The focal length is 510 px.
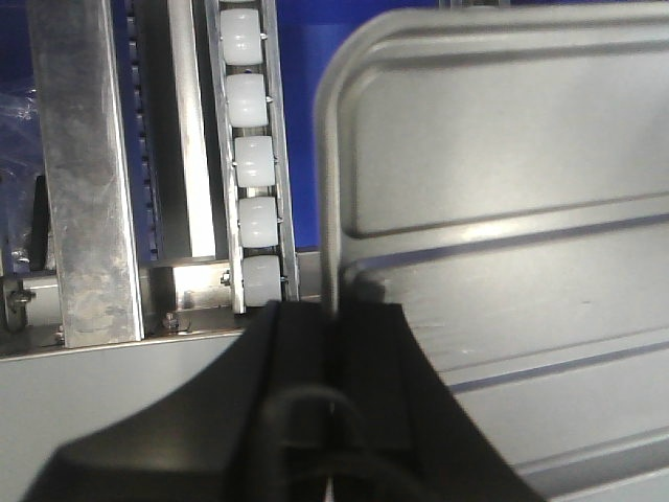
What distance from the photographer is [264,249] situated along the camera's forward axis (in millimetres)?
304

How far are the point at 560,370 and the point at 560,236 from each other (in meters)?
0.04

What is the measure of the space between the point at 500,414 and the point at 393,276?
5.3 centimetres

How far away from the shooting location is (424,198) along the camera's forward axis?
0.395ft

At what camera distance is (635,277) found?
0.14 metres

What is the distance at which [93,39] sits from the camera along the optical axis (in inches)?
10.53

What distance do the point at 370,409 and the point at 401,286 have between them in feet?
0.17

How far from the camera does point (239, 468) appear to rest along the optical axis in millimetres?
63

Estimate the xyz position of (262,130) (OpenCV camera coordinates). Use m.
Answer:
(-0.034, -0.057, 0.303)

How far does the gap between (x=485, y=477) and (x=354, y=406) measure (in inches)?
0.85

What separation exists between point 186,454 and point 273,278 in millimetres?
246

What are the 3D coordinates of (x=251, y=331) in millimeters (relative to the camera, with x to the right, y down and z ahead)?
(-14, 20, 101)

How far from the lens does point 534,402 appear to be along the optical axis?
0.473ft

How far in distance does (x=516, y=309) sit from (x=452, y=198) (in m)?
0.04

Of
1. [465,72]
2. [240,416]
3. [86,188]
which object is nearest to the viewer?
[240,416]

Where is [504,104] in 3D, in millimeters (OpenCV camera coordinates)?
(42, -28, 120)

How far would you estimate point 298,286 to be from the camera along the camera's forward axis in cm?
31.7

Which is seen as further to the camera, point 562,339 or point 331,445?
point 562,339

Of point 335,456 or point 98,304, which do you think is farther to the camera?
point 98,304

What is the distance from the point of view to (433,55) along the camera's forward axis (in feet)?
0.36

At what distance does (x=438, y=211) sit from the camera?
122mm

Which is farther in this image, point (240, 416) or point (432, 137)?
point (432, 137)

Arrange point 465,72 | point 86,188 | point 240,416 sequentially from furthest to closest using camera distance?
point 86,188 > point 465,72 > point 240,416
